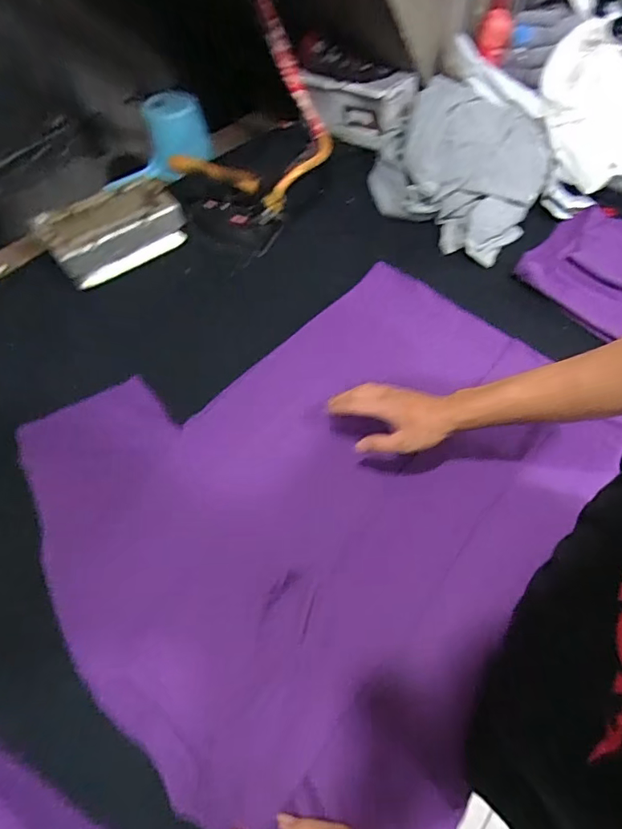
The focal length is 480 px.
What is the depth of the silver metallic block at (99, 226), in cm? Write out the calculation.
Endpoints: (52, 257), (181, 205)
Physical span ~ 26.3 cm
Span in pixels = sqrt((181 - 52)**2 + (257 - 205)**2) = 139 px
Depth = focal length * physical span / span in pixels = 480 * 26.3 / 139 = 90.8 cm
